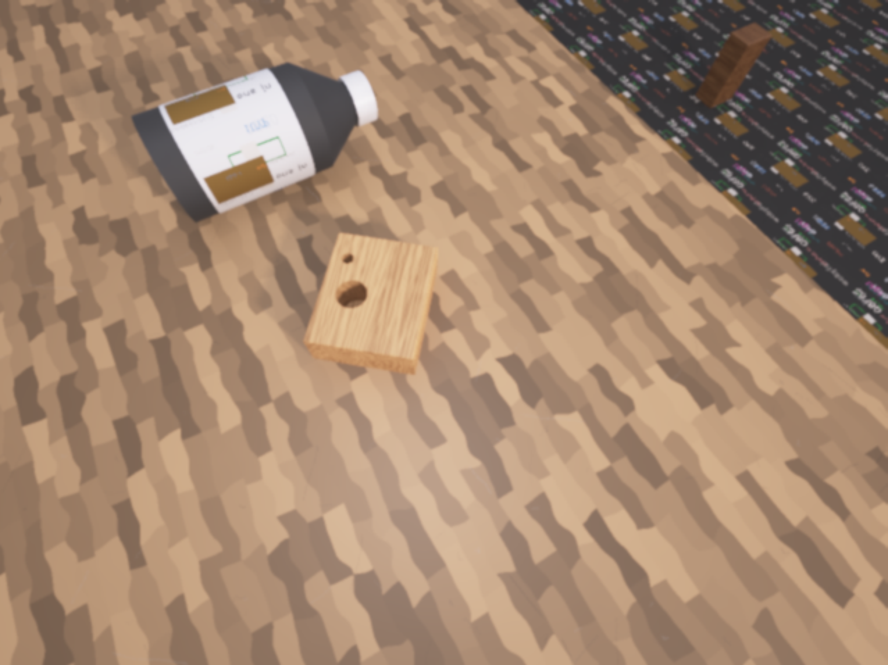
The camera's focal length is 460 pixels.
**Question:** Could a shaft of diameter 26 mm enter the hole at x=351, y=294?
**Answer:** no

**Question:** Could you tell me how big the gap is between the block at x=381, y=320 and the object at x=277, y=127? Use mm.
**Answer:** 52 mm

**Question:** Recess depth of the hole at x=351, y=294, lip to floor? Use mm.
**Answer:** 22 mm

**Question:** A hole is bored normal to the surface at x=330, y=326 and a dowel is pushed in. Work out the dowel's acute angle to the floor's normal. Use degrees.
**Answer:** 0°

